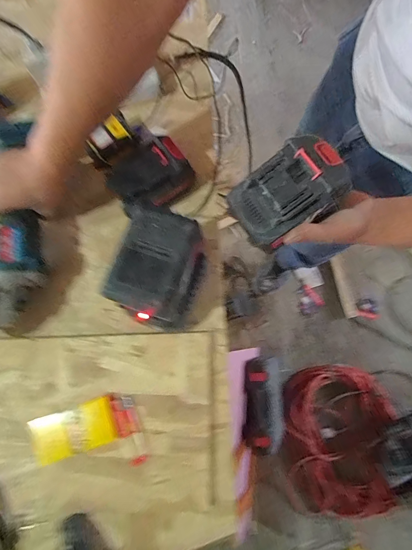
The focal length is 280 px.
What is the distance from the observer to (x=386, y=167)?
45.5 centimetres

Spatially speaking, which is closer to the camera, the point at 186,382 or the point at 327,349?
the point at 186,382

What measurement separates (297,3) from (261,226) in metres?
2.022

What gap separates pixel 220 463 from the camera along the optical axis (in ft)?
1.209

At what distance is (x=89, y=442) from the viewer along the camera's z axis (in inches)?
14.11

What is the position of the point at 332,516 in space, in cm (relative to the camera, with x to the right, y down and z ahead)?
(49.1, 93.5, 109.8)

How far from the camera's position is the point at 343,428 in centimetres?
109.4

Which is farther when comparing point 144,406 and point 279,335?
point 279,335

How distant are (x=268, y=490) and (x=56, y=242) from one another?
119.1cm

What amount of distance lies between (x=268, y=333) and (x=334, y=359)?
292mm

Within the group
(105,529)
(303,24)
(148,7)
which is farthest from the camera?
(303,24)

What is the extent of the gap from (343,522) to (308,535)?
0.484 ft

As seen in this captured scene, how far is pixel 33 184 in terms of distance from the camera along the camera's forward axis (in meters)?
0.365

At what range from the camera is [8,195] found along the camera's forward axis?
374mm

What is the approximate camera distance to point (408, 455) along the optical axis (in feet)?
3.380

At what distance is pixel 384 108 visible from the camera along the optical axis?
0.332 m

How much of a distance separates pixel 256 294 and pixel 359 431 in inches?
25.21

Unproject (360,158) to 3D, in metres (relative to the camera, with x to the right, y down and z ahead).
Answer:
(0.264, -0.199, 0.485)

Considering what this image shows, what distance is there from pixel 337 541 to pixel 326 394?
1.718 feet

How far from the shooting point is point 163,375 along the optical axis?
0.385 meters

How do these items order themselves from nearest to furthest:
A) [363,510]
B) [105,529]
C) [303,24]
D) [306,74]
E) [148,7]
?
1. [148,7]
2. [105,529]
3. [363,510]
4. [306,74]
5. [303,24]

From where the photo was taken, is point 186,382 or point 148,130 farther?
point 148,130

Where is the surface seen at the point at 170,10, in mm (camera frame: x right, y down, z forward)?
(-30, -217, 233)
